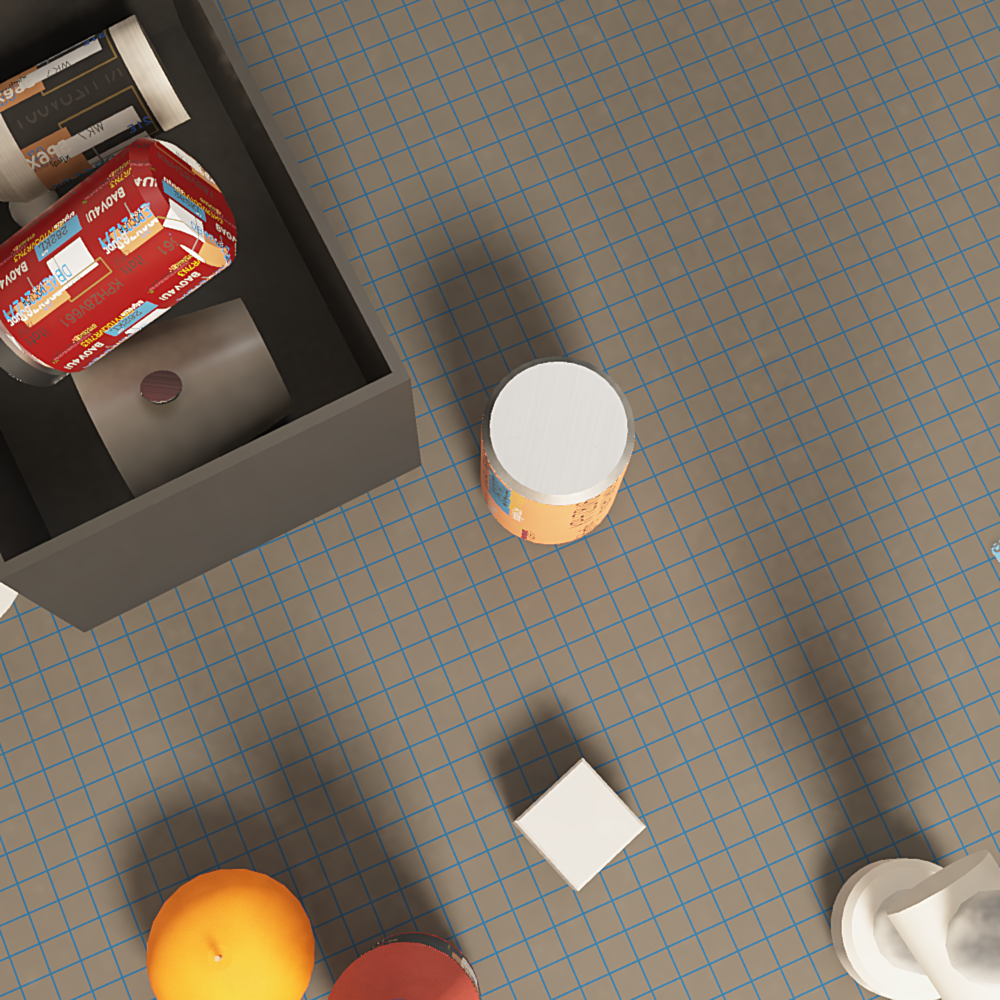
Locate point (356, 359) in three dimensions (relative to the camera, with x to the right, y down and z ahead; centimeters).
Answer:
(-7.8, -7.6, 92.6)

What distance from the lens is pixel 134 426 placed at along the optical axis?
84.0cm

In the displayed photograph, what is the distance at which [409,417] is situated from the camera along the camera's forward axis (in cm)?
82.4

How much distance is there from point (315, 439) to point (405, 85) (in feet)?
0.944

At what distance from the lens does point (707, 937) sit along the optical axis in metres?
0.880

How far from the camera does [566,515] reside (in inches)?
33.17

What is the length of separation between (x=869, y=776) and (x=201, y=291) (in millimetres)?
445

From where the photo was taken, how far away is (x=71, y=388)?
3.057 ft

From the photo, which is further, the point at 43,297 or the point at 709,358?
the point at 709,358

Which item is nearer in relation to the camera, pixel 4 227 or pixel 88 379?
pixel 88 379

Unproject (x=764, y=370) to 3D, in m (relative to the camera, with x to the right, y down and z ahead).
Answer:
(0.146, -0.071, 0.943)

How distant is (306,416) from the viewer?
0.758 m

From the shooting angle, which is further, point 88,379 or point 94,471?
point 94,471

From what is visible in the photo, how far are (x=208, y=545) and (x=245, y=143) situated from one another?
234 millimetres

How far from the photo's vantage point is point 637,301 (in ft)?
3.118

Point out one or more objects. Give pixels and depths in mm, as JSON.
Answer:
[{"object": "jar", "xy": [109, 260], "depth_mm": 771}, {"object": "cup", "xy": [206, 404], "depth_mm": 851}]

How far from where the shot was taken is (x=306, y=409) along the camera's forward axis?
93.1 centimetres

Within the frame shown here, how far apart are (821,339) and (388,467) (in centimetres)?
25.2
